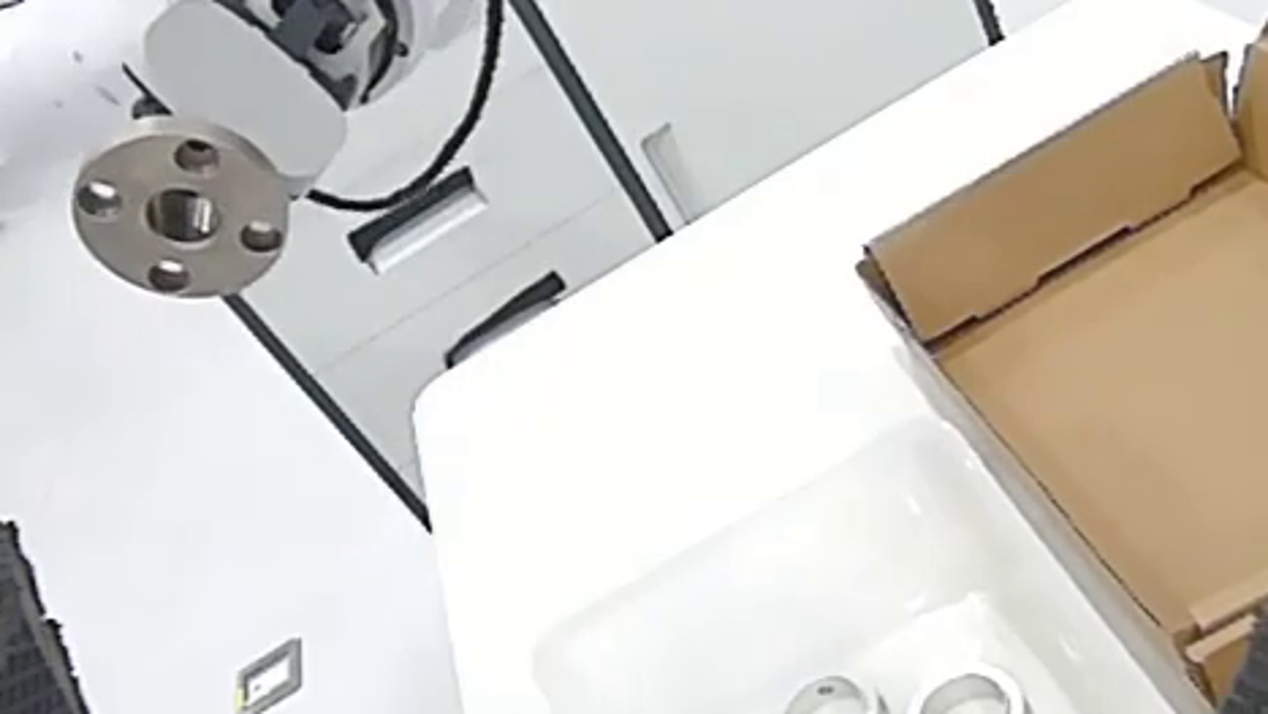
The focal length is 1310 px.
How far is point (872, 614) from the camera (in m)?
0.599
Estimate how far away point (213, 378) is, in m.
2.667
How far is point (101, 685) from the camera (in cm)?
205.3
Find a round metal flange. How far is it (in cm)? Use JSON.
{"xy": [188, 215], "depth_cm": 36.9}
